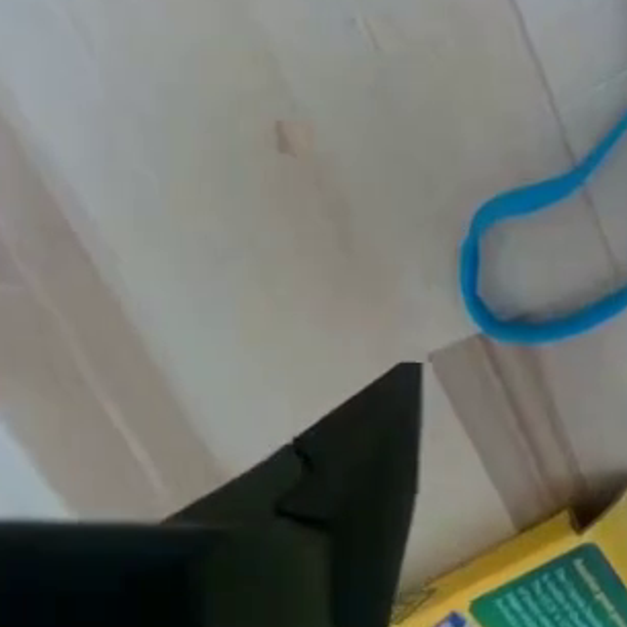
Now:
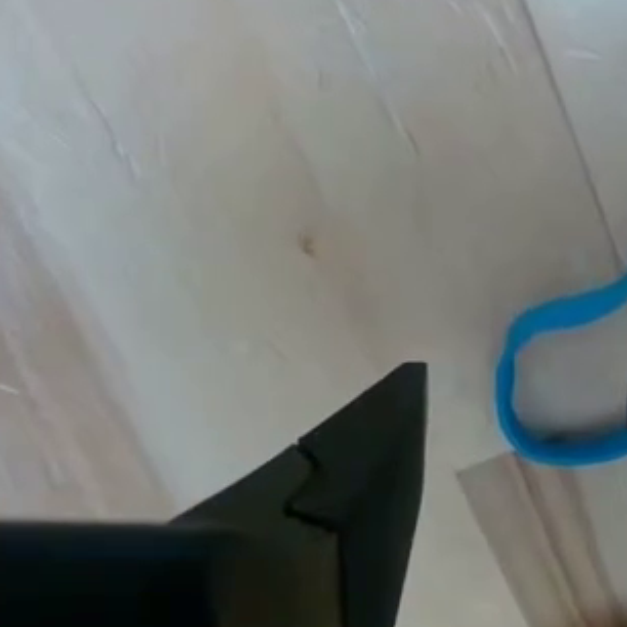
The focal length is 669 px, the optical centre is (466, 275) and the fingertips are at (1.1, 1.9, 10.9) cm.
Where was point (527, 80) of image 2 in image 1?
out of view
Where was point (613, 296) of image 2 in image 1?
[567, 183]
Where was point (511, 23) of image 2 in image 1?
out of view
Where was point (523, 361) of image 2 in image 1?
[486, 248]
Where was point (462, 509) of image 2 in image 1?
[435, 389]
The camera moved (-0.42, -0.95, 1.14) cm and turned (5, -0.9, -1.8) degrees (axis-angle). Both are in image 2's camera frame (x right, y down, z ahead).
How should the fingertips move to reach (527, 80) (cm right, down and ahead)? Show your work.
In image 1: out of view, so can't triangulate
Depth by eye ≈ 11.1 cm
Right of the camera = (x − centre x) × depth / focal length = (527 − 466) × 11.1 / 669 = 1.0 cm
Down from the camera = (y − centre y) × depth / focal length = (80 − 275) × 11.1 / 669 = -3.2 cm
Offset = (right, down, depth) − fingertips = (1.0, -3.2, 11.1) − (1.1, 1.9, 10.9) = (-0.1, -5.1, 0.2) cm
Between the fingers? no
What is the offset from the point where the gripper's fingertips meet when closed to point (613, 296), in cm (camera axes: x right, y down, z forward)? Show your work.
In image 1: (567, 183)
Lens distortion: small
With the camera's turn undone = (567, 183) rotated by (-5, 0.9, 1.8) degrees = (579, 245)
Disparity in y = 245 − 296 = -51 px
Pixels from centre = 245 − 275 = -30 px
Depth = (focal length × move down − pixels from centre × move ahead) / disparity = (669 × (-0.95) − (-30) × 1.14) / (-51) = (-635.55 − (-34.2)) / (-51) = -601.35 / (-51) = 11.8 cm
Right of the camera = (x − centre x) × depth / focal length = (613 − 466) × 11.8 / 669 = 2.6 cm
Down from the camera = (y − centre y) × depth / focal length = (296 − 275) × 11.8 / 669 = 0.4 cm
Offset = (right, down, depth) − fingertips = (2.6, 0.4, 11.8) − (1.1, 1.9, 10.9) = (1.5, -1.5, 0.9) cm
Between the fingers? maybe
